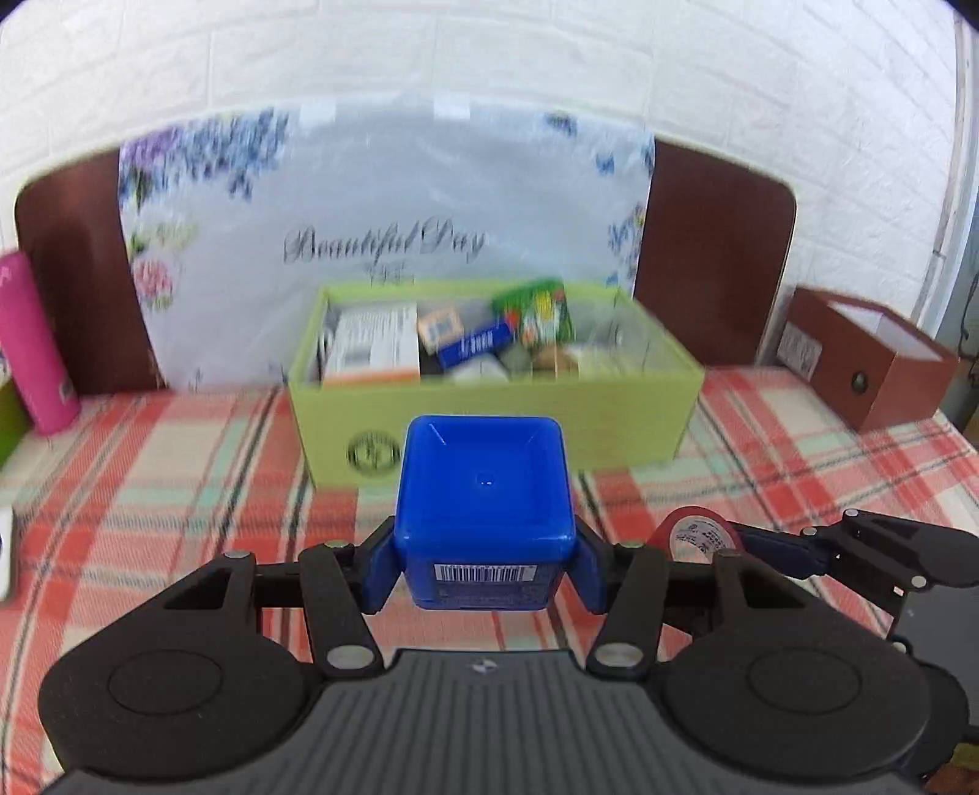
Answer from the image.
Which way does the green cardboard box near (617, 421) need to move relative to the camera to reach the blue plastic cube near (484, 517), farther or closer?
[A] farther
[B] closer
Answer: [B] closer
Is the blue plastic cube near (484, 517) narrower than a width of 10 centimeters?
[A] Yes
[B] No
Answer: [A] Yes
